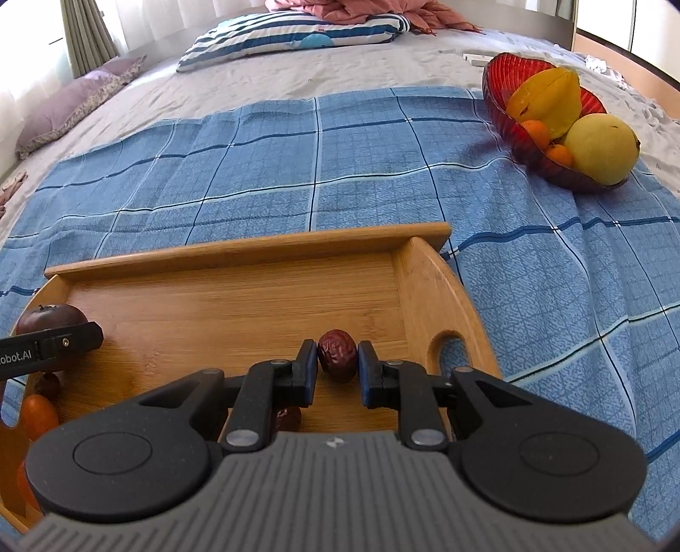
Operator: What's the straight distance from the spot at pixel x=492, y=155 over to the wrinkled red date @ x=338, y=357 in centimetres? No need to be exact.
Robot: Approximately 28 cm
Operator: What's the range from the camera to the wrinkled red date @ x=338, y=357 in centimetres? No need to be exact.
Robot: Approximately 14 cm
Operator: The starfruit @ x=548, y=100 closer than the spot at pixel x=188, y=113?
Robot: Yes
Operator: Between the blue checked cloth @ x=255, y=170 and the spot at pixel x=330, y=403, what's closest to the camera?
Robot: The spot at pixel x=330, y=403
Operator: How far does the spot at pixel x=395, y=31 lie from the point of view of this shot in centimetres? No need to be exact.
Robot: Approximately 71 cm
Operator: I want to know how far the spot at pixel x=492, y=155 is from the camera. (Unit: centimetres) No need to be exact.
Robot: Approximately 30 cm
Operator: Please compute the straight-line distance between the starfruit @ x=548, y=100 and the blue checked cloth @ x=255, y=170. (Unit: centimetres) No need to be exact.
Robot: Approximately 34 cm
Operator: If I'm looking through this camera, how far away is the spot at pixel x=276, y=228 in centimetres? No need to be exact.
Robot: Approximately 26 cm
